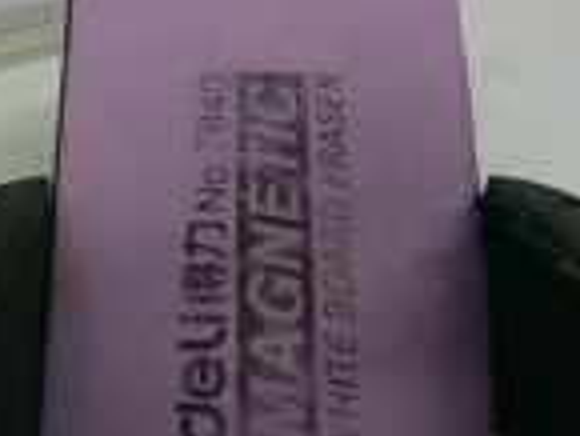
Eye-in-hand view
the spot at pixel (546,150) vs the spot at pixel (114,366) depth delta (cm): 13
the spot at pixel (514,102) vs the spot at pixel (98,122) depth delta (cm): 12
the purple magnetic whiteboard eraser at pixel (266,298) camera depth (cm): 9
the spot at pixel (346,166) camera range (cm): 9
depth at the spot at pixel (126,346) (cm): 8
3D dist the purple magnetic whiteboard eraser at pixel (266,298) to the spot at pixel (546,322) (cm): 3
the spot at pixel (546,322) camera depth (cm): 8
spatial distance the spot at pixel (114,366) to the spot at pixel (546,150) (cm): 15
